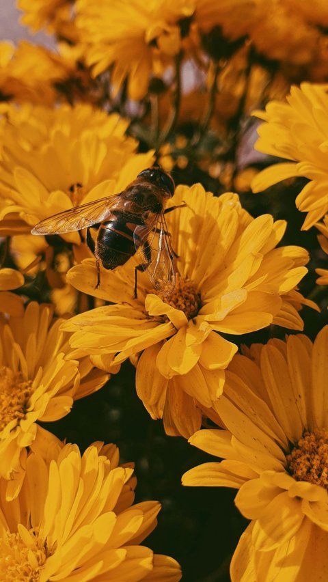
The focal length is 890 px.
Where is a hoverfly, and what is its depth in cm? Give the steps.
Location: (126, 227)
Edges: (39, 222), (169, 234)
Apparent size = √((169 - 39)² + (234 - 222)²) = 131 px
Actual size ≈ 1.7 cm
Distance from the camera = focal length · actual size / apparent size = 890 · 1.7 / 131 = 11.5 cm
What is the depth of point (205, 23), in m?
0.139
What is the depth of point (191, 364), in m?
0.097
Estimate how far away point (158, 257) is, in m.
0.111
